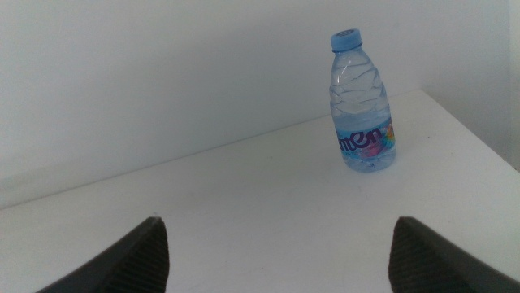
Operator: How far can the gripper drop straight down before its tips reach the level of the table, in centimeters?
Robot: 17.1 cm
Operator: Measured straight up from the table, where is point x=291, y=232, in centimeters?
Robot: 0.0 cm
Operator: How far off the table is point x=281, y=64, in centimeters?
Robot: 11.0 cm
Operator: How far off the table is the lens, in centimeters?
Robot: 24.8 cm
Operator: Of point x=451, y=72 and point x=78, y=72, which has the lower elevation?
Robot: point x=451, y=72
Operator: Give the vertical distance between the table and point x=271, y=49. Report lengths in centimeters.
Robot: 13.6 cm
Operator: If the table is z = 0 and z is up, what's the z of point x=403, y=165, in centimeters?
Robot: 0.0 cm
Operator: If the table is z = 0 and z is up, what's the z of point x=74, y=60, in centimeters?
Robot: 21.3 cm
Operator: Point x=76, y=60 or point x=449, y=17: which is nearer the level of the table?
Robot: point x=449, y=17
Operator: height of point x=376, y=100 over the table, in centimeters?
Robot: 8.9 cm
